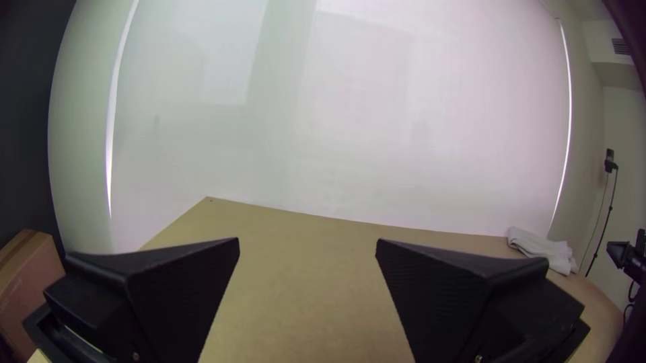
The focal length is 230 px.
Query: i need the depth for the surface at (312, 11)
A. 47.3 centimetres
B. 99.3 centimetres
Result: A
Query: i need the depth for the surface at (252, 134)
A. 54.1 centimetres
B. 117.4 centimetres
Result: A
Query: i need the depth for the surface at (322, 166)
A. 56.2 centimetres
B. 35.2 centimetres
Result: A
Query: i need the depth for the surface at (351, 244)
A. 26.0 centimetres
B. 45.5 centimetres
Result: B
Query: i need the depth for the surface at (347, 123)
A. 27.4 centimetres
B. 54.1 centimetres
C. 38.5 centimetres
D. 19.5 centimetres
Result: B
